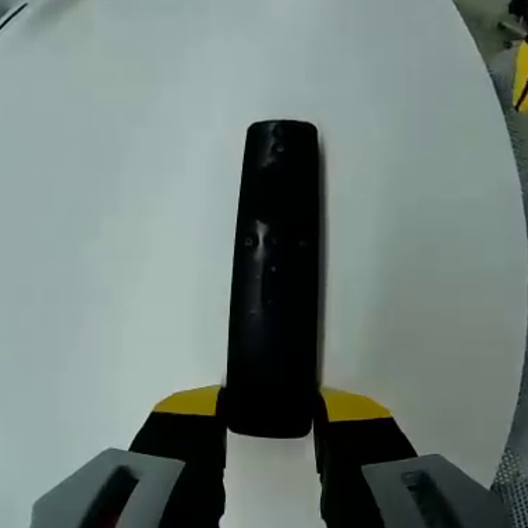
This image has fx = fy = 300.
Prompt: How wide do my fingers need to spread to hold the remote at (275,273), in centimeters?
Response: 3.6 cm

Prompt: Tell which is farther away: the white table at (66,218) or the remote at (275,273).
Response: the white table

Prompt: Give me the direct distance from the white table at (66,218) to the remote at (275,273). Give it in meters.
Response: 0.141 m

